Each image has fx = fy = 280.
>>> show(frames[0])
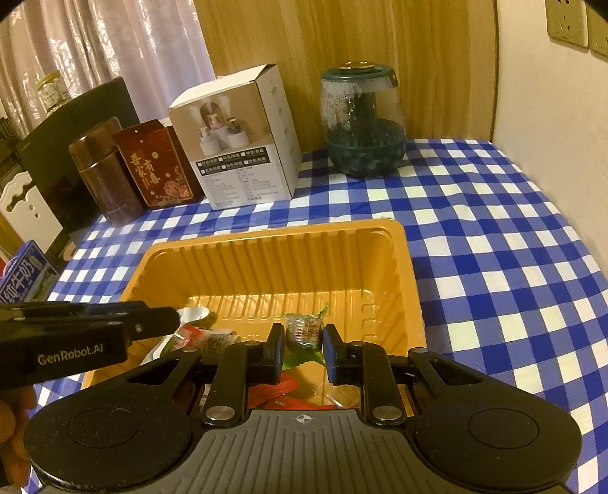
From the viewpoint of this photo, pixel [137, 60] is 95 centimeters away.
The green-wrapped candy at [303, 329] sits 14 centimeters from the camera.
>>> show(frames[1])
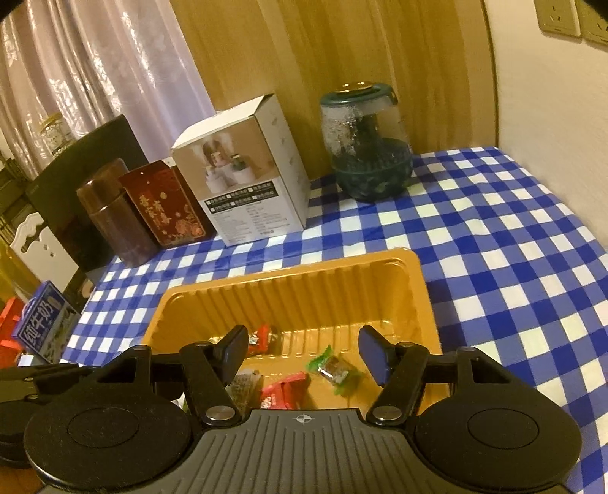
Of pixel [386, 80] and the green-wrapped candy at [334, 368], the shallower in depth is the green-wrapped candy at [334, 368].
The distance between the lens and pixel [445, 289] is 27 centimeters.
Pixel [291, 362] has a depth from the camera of 26 centimeters.
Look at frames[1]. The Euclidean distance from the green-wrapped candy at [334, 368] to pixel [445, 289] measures 14 centimeters.
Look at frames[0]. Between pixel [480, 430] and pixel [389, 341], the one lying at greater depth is pixel [389, 341].
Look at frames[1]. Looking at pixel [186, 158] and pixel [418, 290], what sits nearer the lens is pixel [418, 290].
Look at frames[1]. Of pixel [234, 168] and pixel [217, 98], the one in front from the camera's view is pixel [234, 168].
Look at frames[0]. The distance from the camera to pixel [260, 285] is 29 centimeters.
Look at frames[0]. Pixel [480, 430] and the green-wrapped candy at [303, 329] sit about 10 centimeters from each other.
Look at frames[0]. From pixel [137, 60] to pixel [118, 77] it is 58 centimeters.
